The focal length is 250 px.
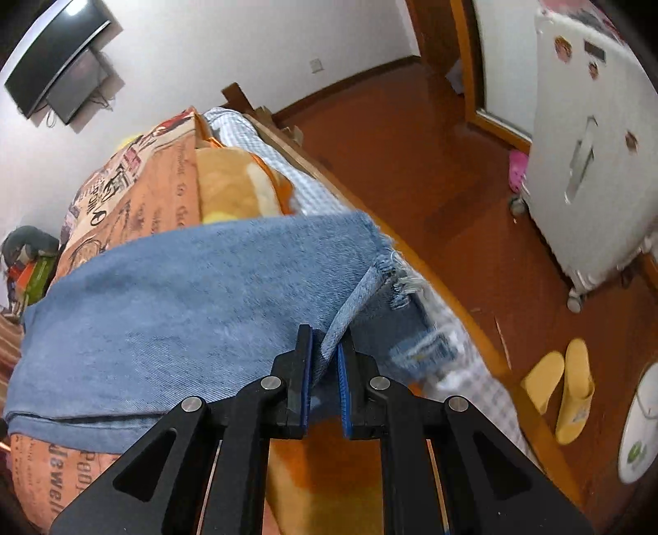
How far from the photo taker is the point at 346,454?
10.5 cm

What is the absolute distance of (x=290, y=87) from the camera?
1.316 m

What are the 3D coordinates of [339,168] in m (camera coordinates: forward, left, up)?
(0.993, -0.074, 0.439)

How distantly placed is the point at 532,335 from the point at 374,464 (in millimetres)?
635

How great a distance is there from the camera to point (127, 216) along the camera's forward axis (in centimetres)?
25.9

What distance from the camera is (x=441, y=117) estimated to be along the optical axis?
972 mm

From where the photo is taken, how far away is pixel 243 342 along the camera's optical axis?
12.6cm

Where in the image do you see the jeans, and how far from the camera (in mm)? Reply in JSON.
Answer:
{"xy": [185, 296], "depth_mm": 144}

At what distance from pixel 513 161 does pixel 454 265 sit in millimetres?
532

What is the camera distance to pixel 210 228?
17.2cm

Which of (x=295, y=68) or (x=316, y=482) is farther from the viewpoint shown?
(x=295, y=68)

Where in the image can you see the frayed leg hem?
(395, 284)

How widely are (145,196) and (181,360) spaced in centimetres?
24.7

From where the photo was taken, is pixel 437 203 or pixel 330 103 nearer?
pixel 437 203

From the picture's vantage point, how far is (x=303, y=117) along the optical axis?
1.358m

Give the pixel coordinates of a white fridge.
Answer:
(588, 144)

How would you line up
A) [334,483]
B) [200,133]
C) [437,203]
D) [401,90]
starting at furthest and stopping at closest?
[401,90]
[437,203]
[200,133]
[334,483]

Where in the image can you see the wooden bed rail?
[450, 299]

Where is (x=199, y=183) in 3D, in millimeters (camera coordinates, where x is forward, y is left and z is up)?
(241, 134, 99)

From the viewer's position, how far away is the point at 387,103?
3.808 feet

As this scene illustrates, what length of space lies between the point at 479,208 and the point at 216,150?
30.22 inches
